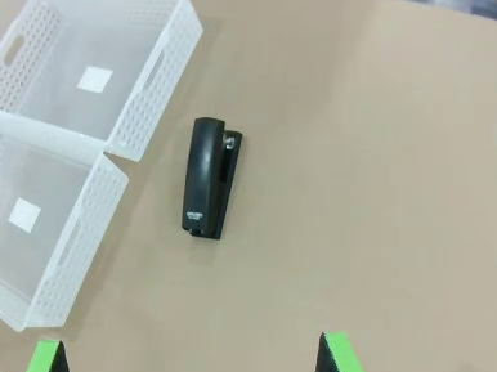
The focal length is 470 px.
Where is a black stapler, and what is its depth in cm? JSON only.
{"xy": [215, 147], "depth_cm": 44.8}
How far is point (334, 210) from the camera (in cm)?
43.2
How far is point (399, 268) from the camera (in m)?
0.390
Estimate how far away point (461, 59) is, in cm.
41.1
